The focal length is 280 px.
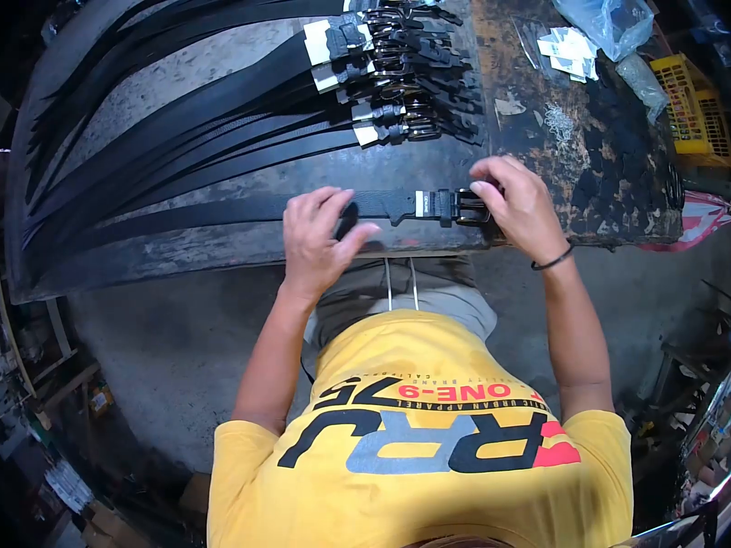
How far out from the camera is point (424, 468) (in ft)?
0.535

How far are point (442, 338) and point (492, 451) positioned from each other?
0.176m

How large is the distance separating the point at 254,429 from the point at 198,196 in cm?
34.5

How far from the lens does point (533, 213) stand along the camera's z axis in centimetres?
24.0

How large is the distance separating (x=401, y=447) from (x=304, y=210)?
0.263m

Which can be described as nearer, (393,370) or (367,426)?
(367,426)

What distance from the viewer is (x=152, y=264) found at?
39.7 centimetres

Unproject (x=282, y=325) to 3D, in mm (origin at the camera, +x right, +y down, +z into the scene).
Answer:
(-103, 64, 334)

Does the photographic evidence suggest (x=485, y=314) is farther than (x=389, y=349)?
Yes

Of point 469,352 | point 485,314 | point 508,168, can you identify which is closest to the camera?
point 508,168

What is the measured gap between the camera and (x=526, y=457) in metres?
0.158

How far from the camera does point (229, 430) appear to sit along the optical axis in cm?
25.4

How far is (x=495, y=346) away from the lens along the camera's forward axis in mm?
1419

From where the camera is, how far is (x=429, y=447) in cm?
18.0

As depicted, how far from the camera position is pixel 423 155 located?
0.360m

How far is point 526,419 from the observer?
192 mm

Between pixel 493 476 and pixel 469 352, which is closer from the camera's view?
pixel 493 476

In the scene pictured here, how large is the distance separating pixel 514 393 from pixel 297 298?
10.43 inches

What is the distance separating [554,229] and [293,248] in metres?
0.292

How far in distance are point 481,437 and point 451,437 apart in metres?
0.025

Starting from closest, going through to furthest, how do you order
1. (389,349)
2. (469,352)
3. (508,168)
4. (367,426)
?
(367,426) < (508,168) < (469,352) < (389,349)

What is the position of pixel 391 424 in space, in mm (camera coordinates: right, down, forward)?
(20, 121, 202)

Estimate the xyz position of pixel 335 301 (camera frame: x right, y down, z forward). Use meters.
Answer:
(-0.058, 0.054, 0.539)
